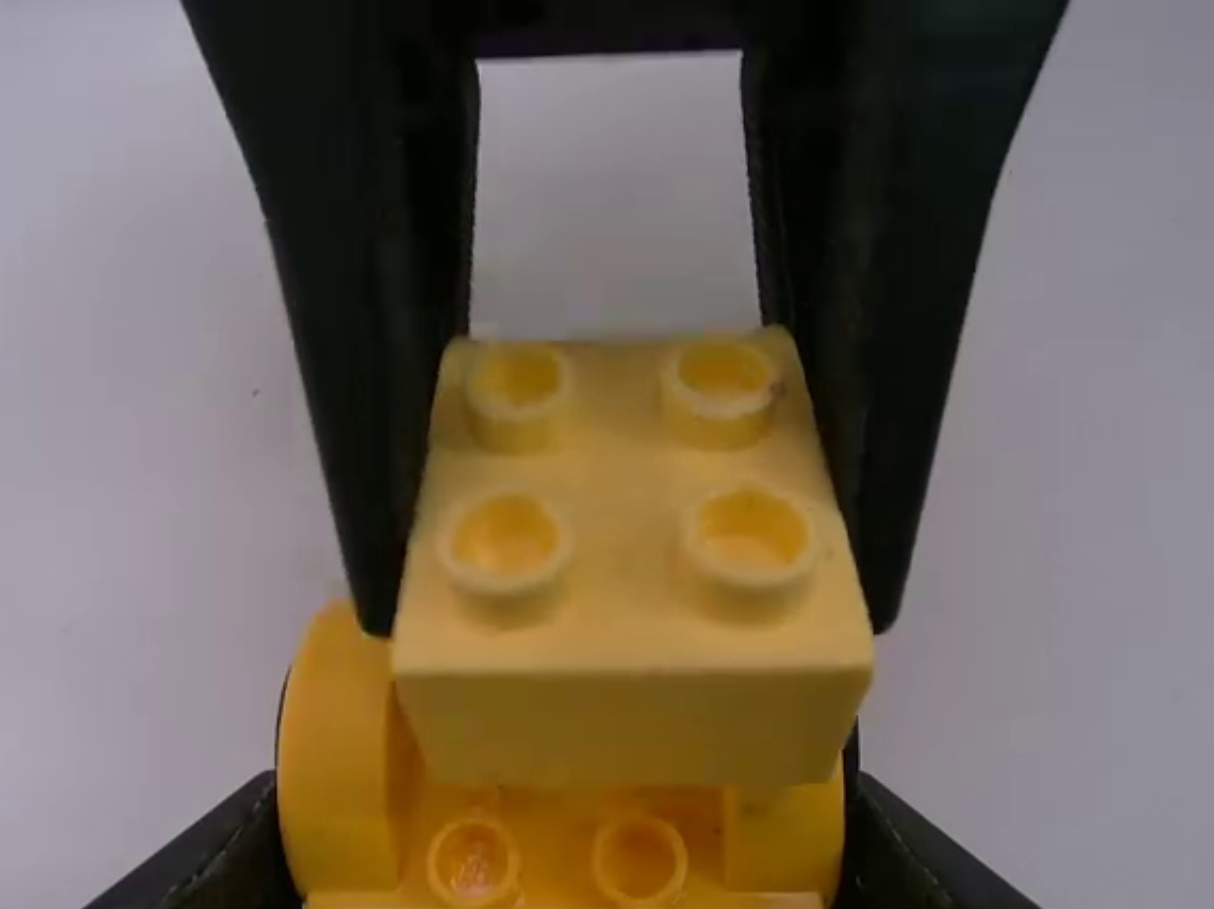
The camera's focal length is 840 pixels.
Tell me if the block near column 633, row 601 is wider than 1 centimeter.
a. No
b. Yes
b. Yes
